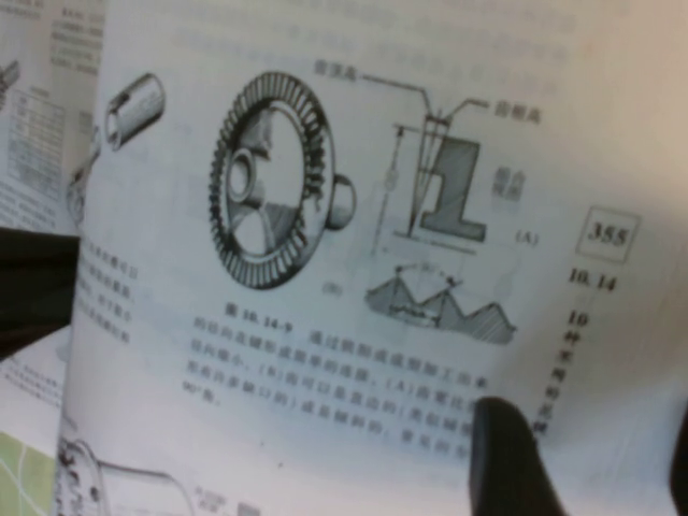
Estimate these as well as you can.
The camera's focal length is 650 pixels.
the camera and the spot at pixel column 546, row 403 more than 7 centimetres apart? Yes
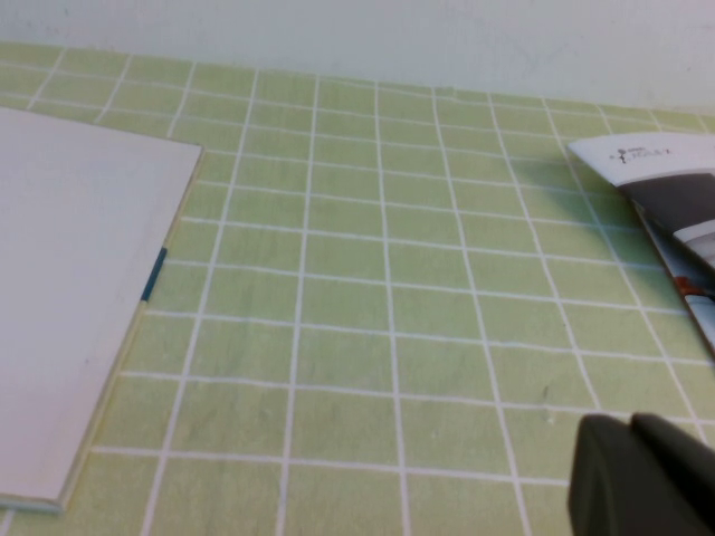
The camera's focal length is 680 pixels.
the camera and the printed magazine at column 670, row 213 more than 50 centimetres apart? No
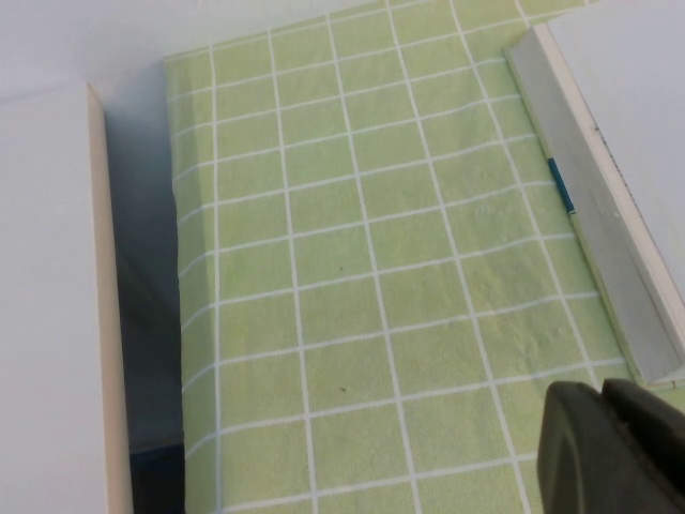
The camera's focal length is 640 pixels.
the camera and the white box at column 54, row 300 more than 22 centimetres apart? Yes
